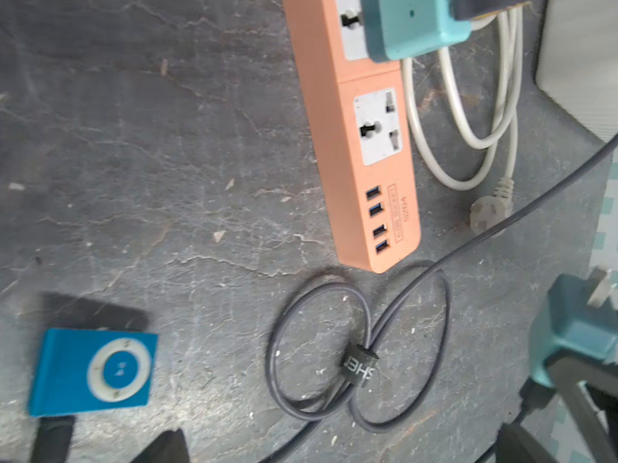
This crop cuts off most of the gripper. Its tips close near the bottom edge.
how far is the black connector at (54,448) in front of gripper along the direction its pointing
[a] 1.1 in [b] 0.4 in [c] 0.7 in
a
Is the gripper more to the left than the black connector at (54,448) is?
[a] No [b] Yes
a
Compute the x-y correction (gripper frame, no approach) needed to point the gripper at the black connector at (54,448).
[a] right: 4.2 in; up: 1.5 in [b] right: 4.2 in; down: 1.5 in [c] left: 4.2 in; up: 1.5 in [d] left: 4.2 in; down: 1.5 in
d
